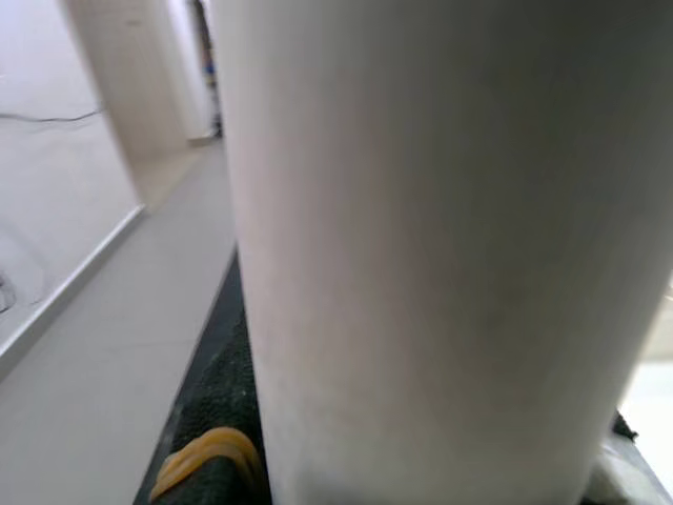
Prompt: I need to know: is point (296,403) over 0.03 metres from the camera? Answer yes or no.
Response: Yes.

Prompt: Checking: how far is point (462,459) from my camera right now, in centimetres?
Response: Roughly 6.1 centimetres.

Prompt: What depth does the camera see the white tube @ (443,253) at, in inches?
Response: Roughly 2.0 inches.

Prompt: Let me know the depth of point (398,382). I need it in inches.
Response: Roughly 2.2 inches.

